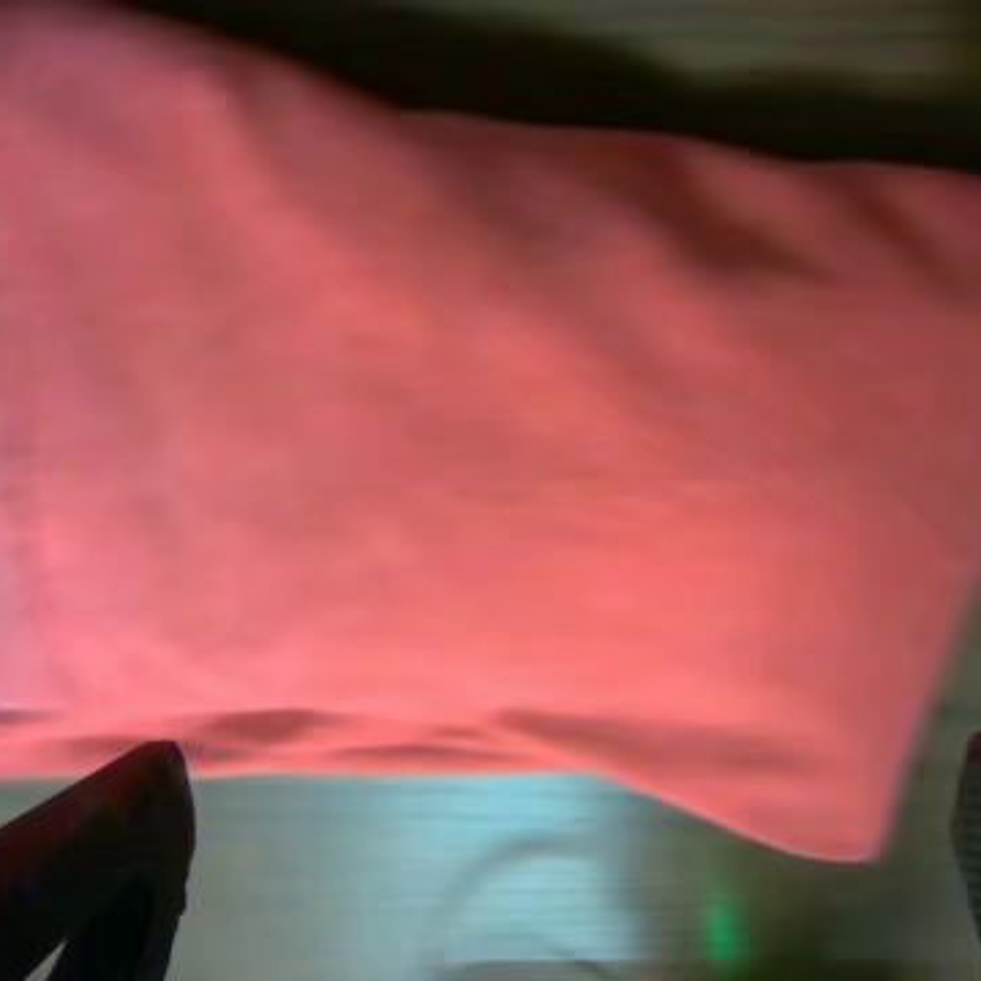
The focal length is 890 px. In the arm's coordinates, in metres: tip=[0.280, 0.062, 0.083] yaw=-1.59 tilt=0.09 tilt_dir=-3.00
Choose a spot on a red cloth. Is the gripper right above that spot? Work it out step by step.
Red cloth: at (486, 445)
Where the gripper would land: (563, 502)
Error right in the image ≈ -0.012 m
Error up in the image ≈ 0.011 m
Image right, in the arm's axes = (cos(yaw), sin(yaw)) = (cos(-1.59), sin(-1.59)) = (-0.019, -1.000)
Image up, in the arm's axes = (-sin(yaw), cos(yaw)) = (1.000, -0.019)
Move = error right * image right + error up * image up = -0.012 * (-0.019, -1.000) + 0.011 * (1.000, -0.019) = (0.011, 0.012) m
Target = tip + move = (0.280, 0.062) + (0.011, 0.012) = (0.291, 0.074) m
Distance to move = sqrt(0.011^2 + 0.012^2) = 0.016 m
Lined up (within 0.02 m)? 0.016 < 0.02, so yes
